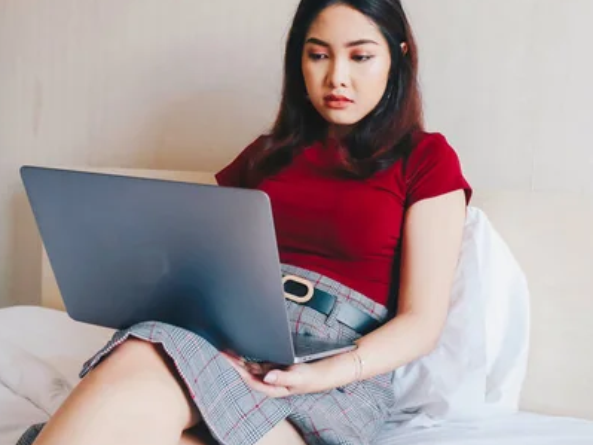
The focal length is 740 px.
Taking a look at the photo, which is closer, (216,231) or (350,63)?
(216,231)

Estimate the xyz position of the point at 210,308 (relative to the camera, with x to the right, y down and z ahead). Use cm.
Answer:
(-9, 9, 79)

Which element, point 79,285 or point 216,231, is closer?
point 216,231

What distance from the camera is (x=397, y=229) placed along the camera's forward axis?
1.07 m

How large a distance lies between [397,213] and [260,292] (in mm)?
395

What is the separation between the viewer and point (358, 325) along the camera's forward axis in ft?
3.31

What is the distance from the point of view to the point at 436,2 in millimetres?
1362

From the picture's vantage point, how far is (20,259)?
204 cm

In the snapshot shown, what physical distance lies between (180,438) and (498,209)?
2.32 feet

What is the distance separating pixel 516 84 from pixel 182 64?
776mm

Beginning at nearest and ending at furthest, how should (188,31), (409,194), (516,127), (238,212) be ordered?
(238,212) < (409,194) < (516,127) < (188,31)

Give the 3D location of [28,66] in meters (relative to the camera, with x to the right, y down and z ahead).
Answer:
(-0.70, -0.41, 1.97)

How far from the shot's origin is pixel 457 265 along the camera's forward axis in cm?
114

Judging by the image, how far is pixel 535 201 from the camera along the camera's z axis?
47.8 inches

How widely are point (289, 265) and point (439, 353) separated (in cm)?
27

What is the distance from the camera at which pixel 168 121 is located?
1735mm

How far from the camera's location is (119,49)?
1797 millimetres

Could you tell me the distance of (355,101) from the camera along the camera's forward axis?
1126 millimetres

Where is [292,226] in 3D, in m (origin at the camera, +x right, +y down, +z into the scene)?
(-0.01, 0.01, 1.14)

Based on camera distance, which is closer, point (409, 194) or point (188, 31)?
point (409, 194)

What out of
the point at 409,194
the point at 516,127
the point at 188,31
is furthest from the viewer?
the point at 188,31

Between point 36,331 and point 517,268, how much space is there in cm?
88

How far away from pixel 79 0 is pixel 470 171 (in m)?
1.10
